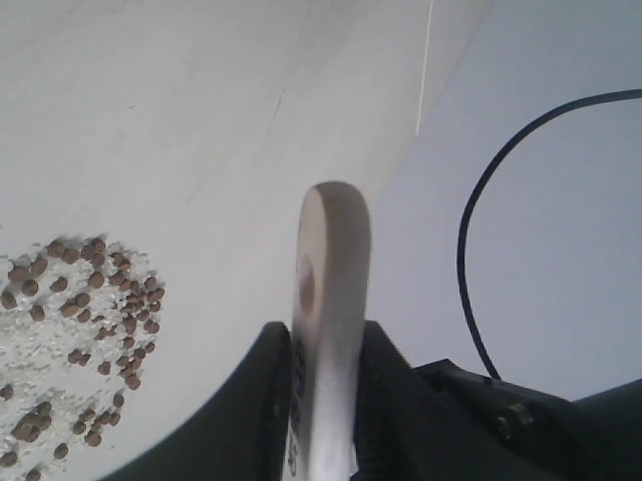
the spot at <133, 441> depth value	361 millimetres
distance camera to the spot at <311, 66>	411 millimetres
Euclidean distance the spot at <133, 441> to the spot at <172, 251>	151 millimetres
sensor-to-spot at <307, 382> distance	98 millimetres
